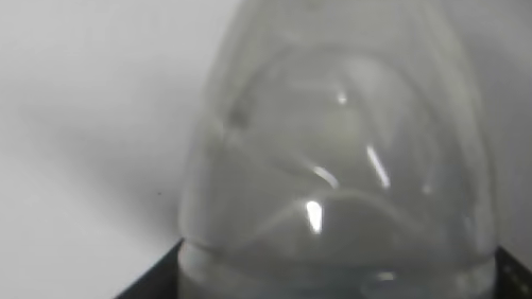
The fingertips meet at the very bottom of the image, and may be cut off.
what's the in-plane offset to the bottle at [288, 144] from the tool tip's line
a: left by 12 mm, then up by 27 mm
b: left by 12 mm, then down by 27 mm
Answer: a
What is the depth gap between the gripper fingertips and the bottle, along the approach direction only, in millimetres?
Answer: 19 mm
